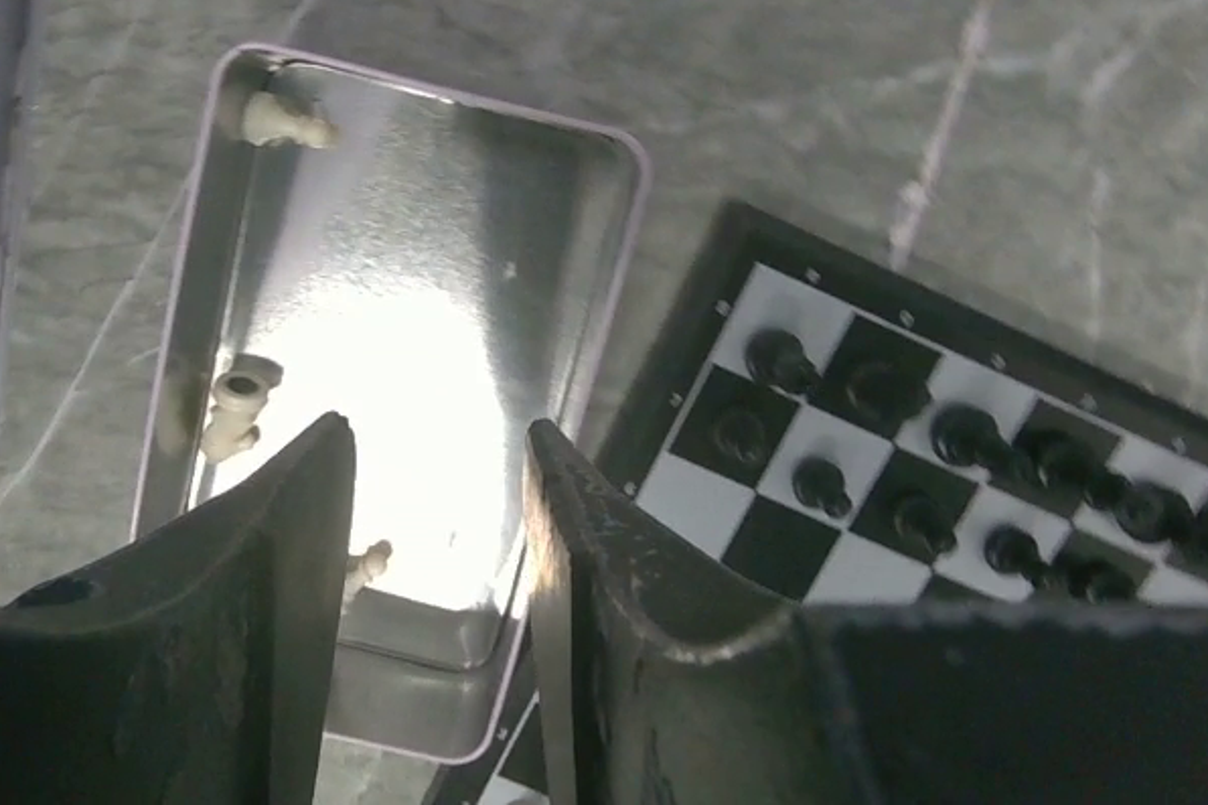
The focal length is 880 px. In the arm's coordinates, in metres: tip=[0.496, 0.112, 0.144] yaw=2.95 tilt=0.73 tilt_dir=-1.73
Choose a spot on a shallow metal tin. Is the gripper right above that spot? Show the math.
Shallow metal tin: pixel (402, 258)
Spot straight below the gripper: (472, 313)
Gap right in the image ≈ -0.023 m
Gap up in the image ≈ 0.017 m
Image right, in the arm's axes = (cos(yaw), sin(yaw)) = (cos(2.95), sin(2.95)) = (-0.982, 0.190)
Image up, in the arm's axes = (-sin(yaw), cos(yaw)) = (-0.190, -0.982)
Move = gap right · image right + gap up · image up = -0.023 · (-0.982, 0.190) + 0.017 · (-0.190, -0.982) = (0.019, -0.021) m
Goal = tip + move = (0.496, 0.112) + (0.019, -0.021) = (0.515, 0.091) m
Length of the move = √(0.019² + (-0.021)²) = 0.028 m
Lined up (within 0.02 m)? 0.028 ≥ 0.02, so no
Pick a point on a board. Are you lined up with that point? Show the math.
Board: pixel (884, 451)
Spot straight below the gripper: (472, 313)
Gap right in the image ≈ 0.127 m
Gap up in the image ≈ -0.040 m
Image right, in the arm's axes = (cos(yaw), sin(yaw)) = (cos(2.95), sin(2.95)) = (-0.982, 0.190)
Image up, in the arm's axes = (-sin(yaw), cos(yaw)) = (-0.190, -0.982)
Move = gap right · image right + gap up · image up = 0.127 · (-0.982, 0.190) + (-0.040) · (-0.190, -0.982) = (-0.117, 0.063) m
Goal = tip + move = (0.496, 0.112) + (-0.117, 0.063) = (0.379, 0.175) m
Length of the move = √((-0.117)² + 0.063²) = 0.133 m
Lined up (within 0.02 m)? 0.133 ≥ 0.02, so no
